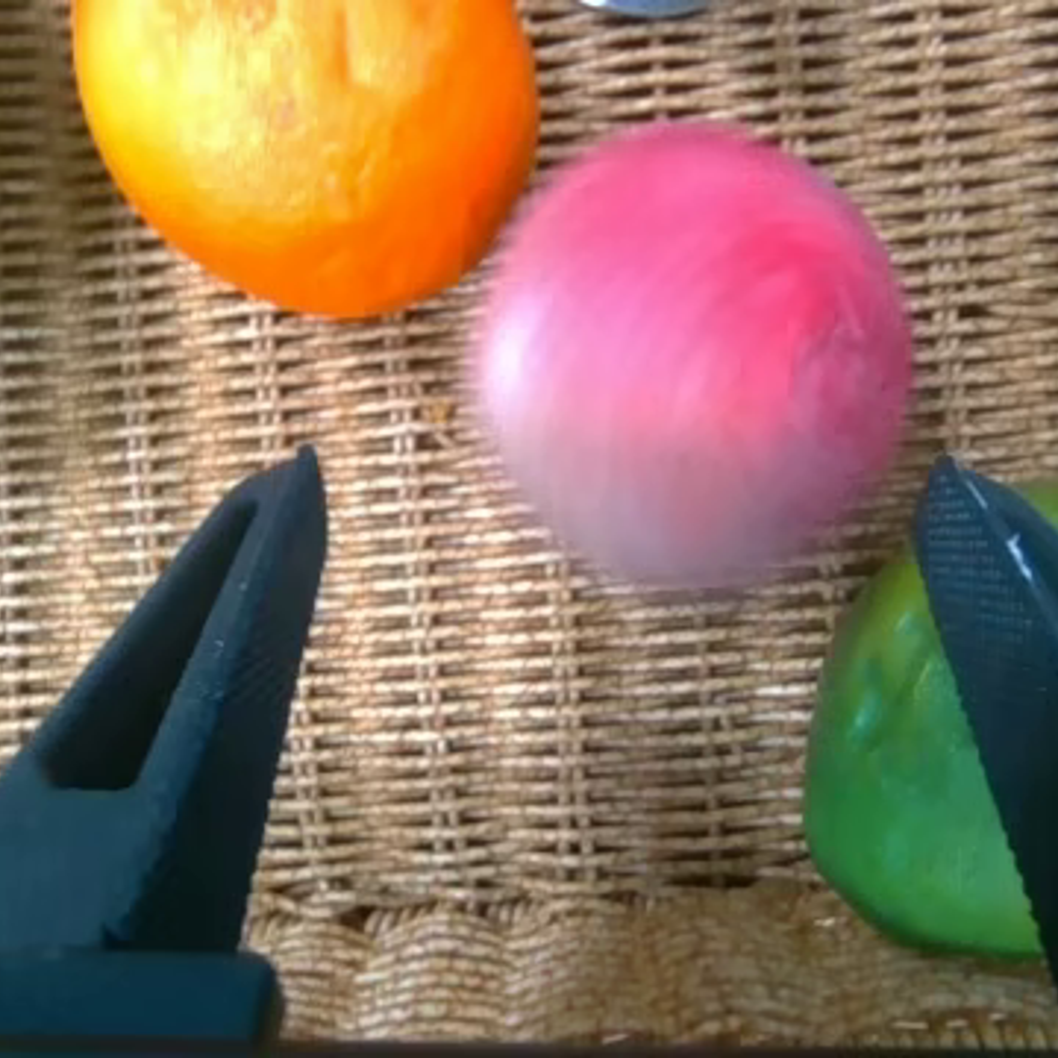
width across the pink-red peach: 0.068 m.
